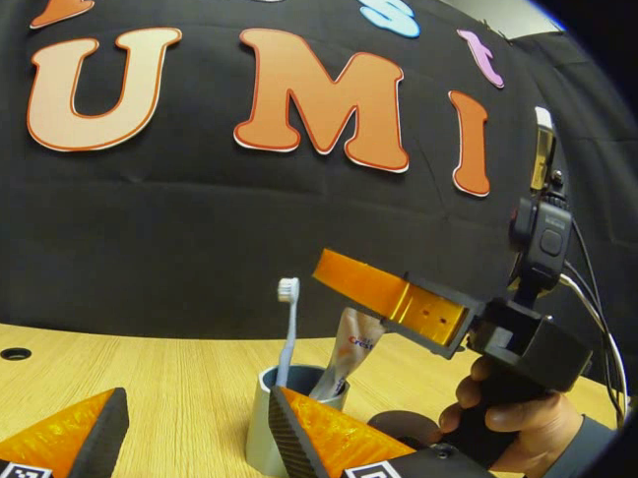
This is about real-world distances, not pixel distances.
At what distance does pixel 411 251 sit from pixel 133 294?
2.024ft

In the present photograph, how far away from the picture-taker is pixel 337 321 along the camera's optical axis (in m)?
0.69

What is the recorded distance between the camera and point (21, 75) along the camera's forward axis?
376 millimetres

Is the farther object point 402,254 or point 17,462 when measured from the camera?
point 402,254

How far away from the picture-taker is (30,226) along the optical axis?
42.1 centimetres

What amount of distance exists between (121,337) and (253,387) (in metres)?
0.31

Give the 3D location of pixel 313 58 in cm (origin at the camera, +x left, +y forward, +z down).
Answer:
(-3.3, 62.0, -46.4)

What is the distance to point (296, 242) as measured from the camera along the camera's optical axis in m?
0.63

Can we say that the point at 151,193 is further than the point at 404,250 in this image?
No

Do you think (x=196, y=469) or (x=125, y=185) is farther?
(x=125, y=185)

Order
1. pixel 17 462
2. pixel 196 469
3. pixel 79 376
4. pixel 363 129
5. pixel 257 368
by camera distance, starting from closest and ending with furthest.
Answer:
pixel 17 462 < pixel 196 469 < pixel 79 376 < pixel 257 368 < pixel 363 129

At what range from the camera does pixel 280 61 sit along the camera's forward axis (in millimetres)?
590

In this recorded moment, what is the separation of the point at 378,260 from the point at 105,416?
650 millimetres

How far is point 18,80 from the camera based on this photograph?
0.38 metres

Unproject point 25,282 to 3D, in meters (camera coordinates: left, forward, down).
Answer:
(0.575, 0.419, 0.091)

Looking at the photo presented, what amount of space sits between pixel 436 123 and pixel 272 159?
1.586 feet

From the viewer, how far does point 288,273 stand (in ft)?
2.08

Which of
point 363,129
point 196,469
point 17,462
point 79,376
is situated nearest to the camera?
point 17,462

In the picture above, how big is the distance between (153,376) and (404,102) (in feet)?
2.81

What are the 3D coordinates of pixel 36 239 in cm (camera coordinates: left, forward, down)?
(53.4, 42.9, -1.3)

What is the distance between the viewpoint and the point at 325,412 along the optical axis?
0.11 meters

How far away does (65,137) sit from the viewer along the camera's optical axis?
43.4 cm

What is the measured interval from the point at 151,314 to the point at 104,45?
26.78 inches
